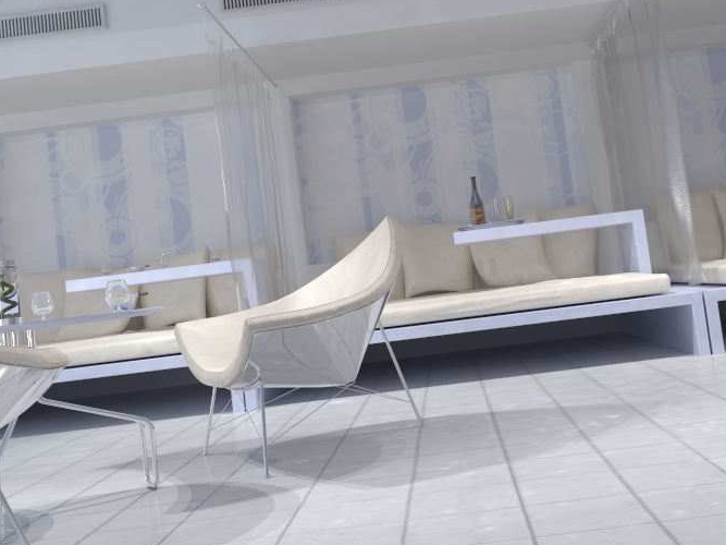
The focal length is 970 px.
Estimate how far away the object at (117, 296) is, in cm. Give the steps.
Opposite edges: (118, 278), (118, 310)
Real size: about 9.2 cm
Size in the image = 310 - 278 = 32 px
Distance = focal length * real size / size in the image = 970 * 9.2 / 32 = 278.9 cm
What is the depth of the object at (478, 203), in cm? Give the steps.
Opposite edges: (473, 175), (478, 224)
Real size: about 29.0 cm
Size in the image = sqrt((478 - 473)^2 + (224 - 175)^2) = 49 px
Distance = focal length * real size / size in the image = 970 * 29.0 / 49 = 574.1 cm
